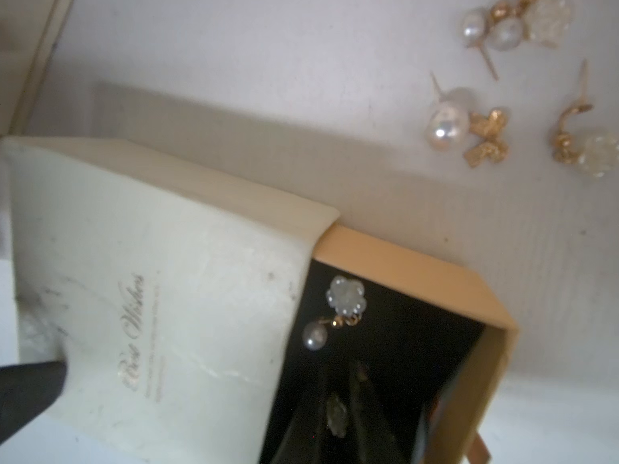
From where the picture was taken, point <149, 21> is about 10.0 centimetres away.
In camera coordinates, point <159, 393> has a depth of 9.2 centimetres.
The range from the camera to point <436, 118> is 7.9 centimetres.
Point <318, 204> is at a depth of 9.6 centimetres.
